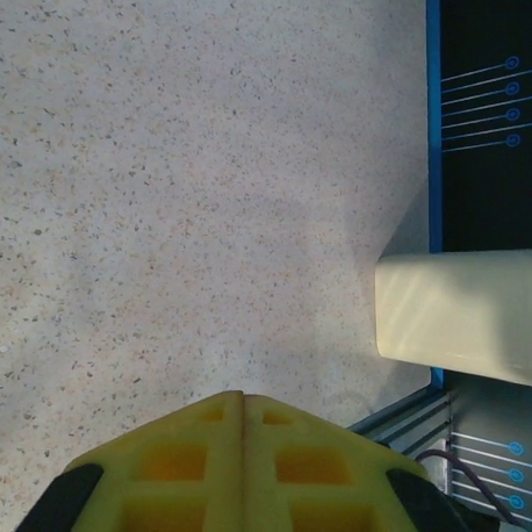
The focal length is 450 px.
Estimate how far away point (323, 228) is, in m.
0.441
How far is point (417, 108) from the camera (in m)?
0.610
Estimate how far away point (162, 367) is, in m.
0.300
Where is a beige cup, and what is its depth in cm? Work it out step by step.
Pixel: (481, 316)
Edges: (485, 251), (490, 376)
Size in the image = √((490 - 485)² + (376 - 251)²) = 125 px
Real size ≈ 12.1 cm
Distance from the camera = focal length × real size / size in the image = 450 × 12.1 / 125 = 43.6 cm
